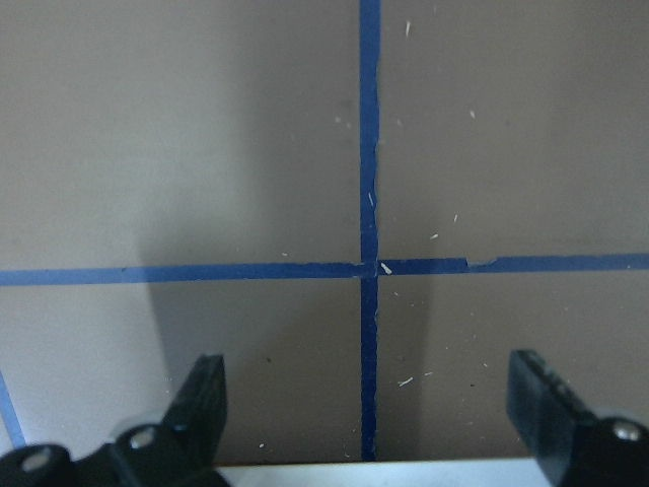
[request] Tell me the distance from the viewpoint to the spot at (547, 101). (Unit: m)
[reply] 0.237m
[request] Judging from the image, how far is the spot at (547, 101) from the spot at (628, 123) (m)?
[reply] 0.044m
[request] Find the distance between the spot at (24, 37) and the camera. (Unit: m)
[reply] 0.236m
